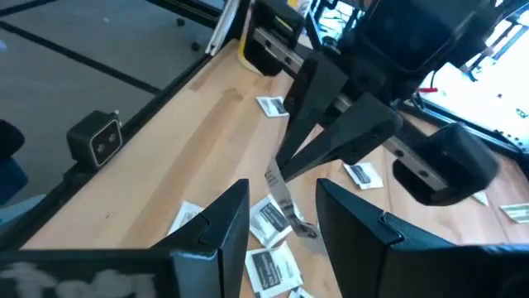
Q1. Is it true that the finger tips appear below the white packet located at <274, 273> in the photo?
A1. no

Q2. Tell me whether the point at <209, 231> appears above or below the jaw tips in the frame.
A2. below

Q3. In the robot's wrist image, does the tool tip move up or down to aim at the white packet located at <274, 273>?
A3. down

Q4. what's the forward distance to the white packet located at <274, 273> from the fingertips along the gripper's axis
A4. 12 cm

